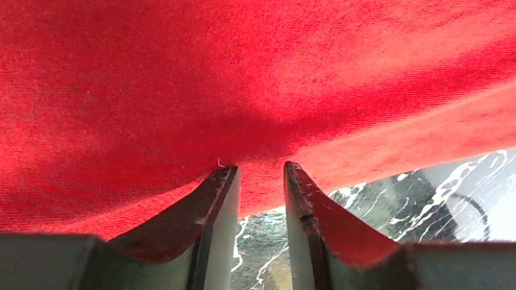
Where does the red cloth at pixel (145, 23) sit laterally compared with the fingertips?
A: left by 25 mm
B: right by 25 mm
A: left by 25 mm
